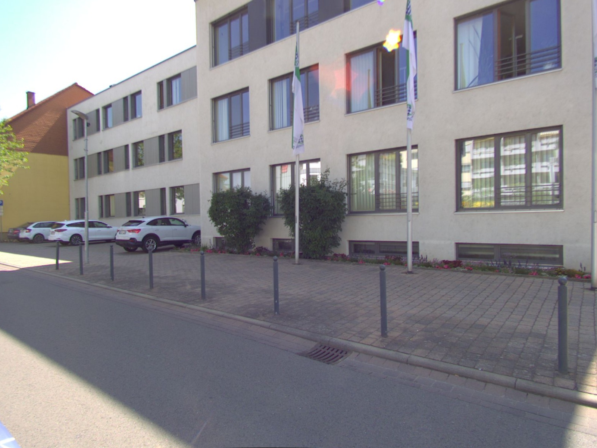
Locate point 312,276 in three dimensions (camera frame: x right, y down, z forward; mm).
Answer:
(324, 1246, 9250)

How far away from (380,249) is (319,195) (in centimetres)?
275

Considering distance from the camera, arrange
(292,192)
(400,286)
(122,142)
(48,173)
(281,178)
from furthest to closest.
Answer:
1. (48,173)
2. (122,142)
3. (281,178)
4. (292,192)
5. (400,286)

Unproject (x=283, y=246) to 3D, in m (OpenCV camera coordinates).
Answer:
(-0.67, 0.92, 15.65)

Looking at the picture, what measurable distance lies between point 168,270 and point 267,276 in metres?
3.44

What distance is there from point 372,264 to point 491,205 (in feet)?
11.6

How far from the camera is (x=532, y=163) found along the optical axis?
976cm

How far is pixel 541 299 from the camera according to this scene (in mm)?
6585

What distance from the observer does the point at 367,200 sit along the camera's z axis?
508 inches

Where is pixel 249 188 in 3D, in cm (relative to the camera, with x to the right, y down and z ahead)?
(-210, -148, 1577)

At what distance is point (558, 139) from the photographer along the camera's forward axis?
379 inches

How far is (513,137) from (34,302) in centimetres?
1187

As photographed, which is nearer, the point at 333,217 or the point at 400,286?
the point at 400,286

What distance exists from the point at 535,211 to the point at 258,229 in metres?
8.46

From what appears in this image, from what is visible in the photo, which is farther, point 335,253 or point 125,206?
point 125,206

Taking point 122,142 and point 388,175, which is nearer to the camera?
point 388,175

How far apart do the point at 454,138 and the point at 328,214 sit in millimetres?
3992

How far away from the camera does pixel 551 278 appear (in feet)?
26.4

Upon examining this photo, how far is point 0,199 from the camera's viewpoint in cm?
2712

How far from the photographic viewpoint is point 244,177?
15.8 m

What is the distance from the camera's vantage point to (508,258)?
9.79 m

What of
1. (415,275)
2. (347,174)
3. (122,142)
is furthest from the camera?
(122,142)

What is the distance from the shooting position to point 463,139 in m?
10.6
